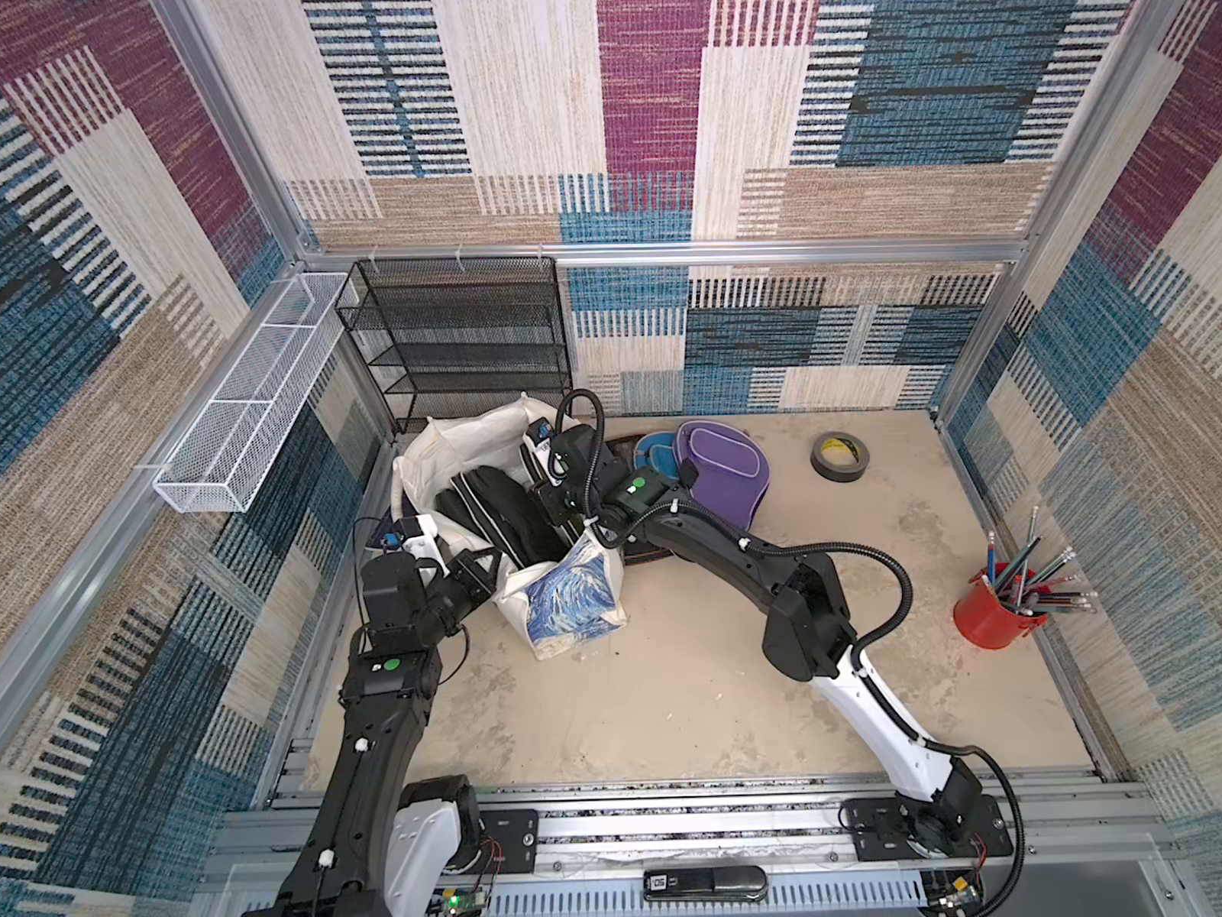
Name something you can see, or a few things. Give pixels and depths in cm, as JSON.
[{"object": "black wire mesh shelf", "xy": [431, 333], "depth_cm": 110.0}, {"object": "black tape roll", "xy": [835, 457], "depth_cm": 115.5}, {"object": "white wire mesh basket", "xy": [223, 461], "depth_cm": 71.4}]
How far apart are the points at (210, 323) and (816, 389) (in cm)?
104.4
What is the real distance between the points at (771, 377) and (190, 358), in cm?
96.2
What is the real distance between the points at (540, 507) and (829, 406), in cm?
72.8
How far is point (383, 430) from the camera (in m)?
1.239
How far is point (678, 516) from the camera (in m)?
0.667
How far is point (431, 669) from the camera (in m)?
0.603
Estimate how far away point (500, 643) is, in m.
0.926
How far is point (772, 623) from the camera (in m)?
0.594
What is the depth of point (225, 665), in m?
0.785
